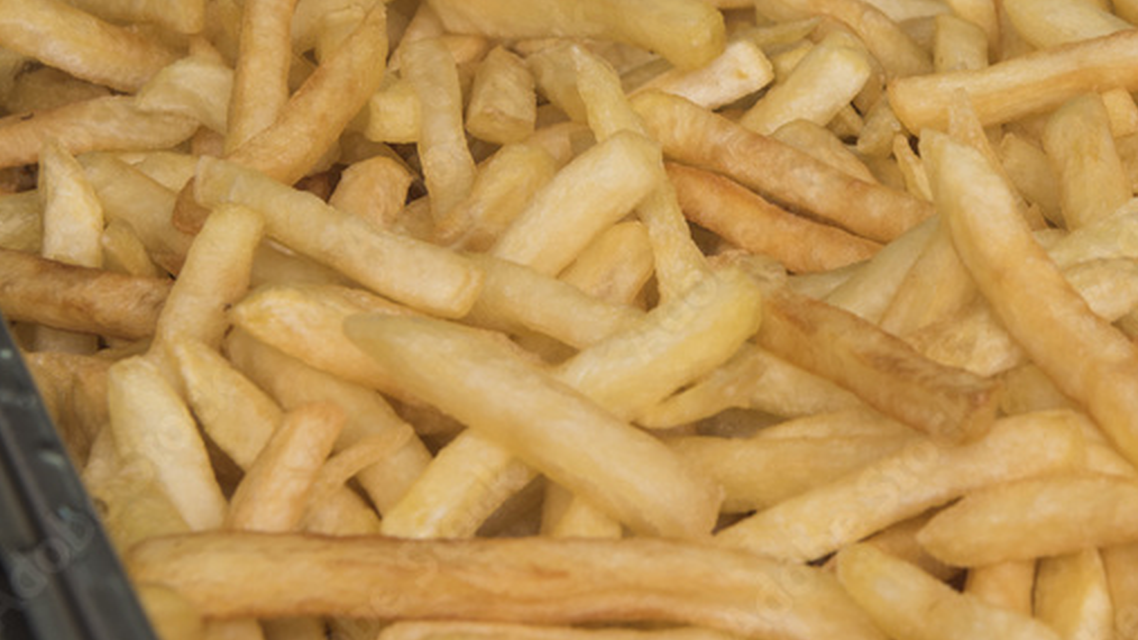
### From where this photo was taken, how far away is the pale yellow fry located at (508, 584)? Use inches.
Maybe 16.1 inches.

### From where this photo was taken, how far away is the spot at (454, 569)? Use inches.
Maybe 16.0 inches.

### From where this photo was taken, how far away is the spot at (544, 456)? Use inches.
Maybe 16.8 inches.

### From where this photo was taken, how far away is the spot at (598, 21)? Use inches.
Maybe 20.7 inches.

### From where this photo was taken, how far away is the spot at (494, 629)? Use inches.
Maybe 16.1 inches.

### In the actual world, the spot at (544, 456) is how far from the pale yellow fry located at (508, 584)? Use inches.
Looks like 0.9 inches.

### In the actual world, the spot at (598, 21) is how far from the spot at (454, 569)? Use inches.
Just about 5.6 inches.

